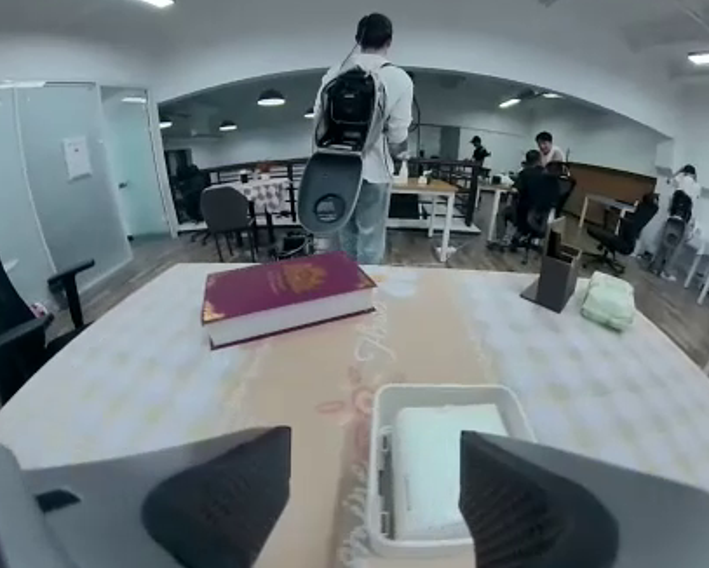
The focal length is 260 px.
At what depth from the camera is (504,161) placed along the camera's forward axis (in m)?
4.672

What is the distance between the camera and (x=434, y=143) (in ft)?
15.459

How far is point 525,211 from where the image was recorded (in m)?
2.623

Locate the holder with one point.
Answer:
[384,513]

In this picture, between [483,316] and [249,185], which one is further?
[249,185]

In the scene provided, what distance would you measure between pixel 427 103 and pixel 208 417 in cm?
574.4

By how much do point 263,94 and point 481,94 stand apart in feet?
13.194

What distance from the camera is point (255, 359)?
1.122ft

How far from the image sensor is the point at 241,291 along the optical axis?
0.404m

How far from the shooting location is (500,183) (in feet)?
10.154

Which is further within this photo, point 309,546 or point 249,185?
point 249,185

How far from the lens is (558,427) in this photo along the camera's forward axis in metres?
0.217

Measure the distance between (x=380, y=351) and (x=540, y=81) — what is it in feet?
15.007

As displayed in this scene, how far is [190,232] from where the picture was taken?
395.2cm

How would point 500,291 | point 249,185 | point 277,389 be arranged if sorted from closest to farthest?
point 277,389 → point 500,291 → point 249,185

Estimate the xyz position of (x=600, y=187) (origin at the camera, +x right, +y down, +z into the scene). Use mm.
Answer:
(4321, -1837, 3483)

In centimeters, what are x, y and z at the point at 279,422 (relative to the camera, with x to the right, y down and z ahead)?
(-8.1, 14.4, 25.2)

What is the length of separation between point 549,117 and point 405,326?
20.784 ft
